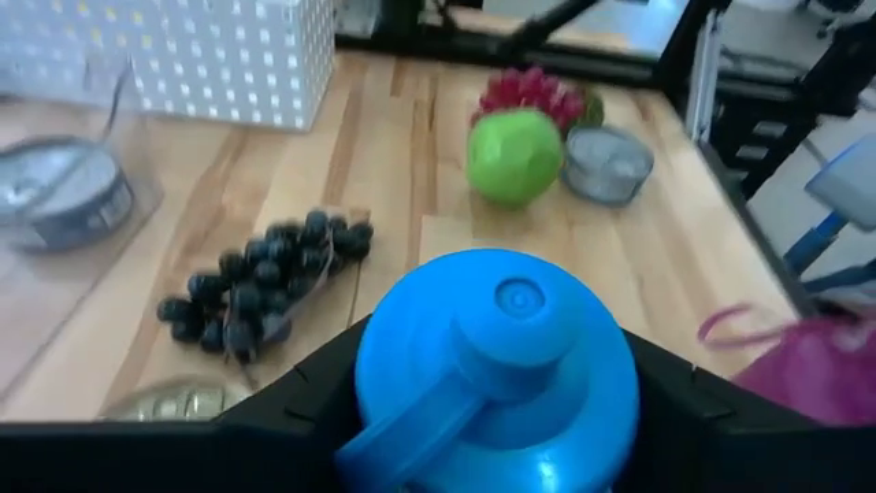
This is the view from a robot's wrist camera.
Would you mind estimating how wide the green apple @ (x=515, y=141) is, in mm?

~78mm

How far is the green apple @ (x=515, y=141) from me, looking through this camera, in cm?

~35.5cm

